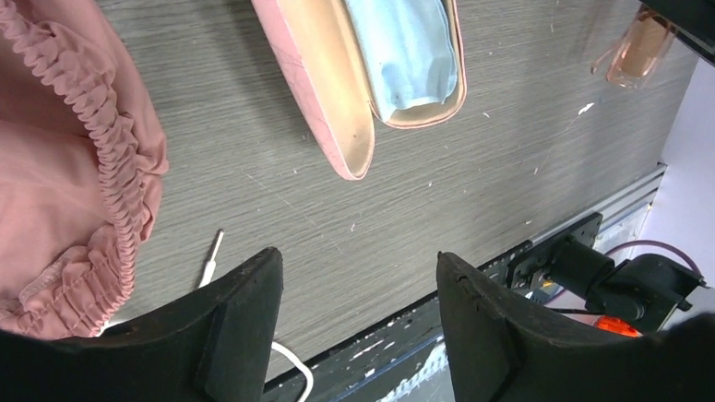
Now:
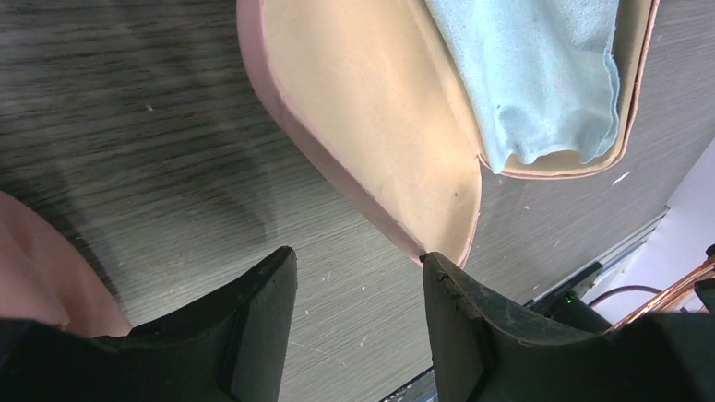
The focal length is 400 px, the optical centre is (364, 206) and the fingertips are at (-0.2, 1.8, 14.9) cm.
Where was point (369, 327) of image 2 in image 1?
[356, 210]
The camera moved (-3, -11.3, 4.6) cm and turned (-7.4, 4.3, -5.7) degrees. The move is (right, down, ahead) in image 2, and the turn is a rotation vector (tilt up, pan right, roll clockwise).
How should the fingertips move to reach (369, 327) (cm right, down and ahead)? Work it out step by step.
Match in image 1: (356, 210)
Lens distortion: small
With the camera's turn undone = (356, 210) rotated by (7.4, -4.3, 5.7) degrees = (328, 156)
Disparity in y = 156 - 327 = -171 px
Pixels from centre = 156 - 206 = -50 px
Depth = (focal length · move down - pixels from centre · move ahead) / disparity = (400 · (-11.3) - (-50) · 4.6) / (-171) = (-4520 - (-230)) / (-171) = -4290 / (-171) = 25.1 cm
Right of the camera = (x - centre x) · depth / focal length = (369 - 364) · 25.1 / 400 = 0.3 cm
Down from the camera = (y - centre y) · depth / focal length = (327 - 206) · 25.1 / 400 = 7.6 cm
From the fingertips = (right, down, depth) - fingertips = (0.3, 7.6, 25.1) - (-0.2, 1.8, 14.9) = (0.5, 5.8, 10.2) cm
Would closing now pinch that exact spot? no
